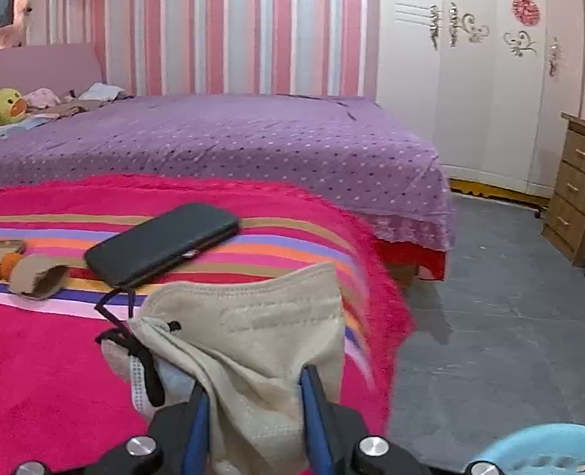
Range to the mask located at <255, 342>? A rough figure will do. Around 0.12 meters.
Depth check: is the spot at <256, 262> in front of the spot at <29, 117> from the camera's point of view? Yes.
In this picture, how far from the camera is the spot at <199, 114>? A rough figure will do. Around 1.48 meters.
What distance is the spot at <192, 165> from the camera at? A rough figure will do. Around 1.03 meters.
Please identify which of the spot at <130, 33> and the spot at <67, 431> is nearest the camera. The spot at <67, 431>.
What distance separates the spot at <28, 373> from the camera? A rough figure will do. Around 0.20 meters.
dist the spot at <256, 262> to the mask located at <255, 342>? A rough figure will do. Around 0.22 meters.
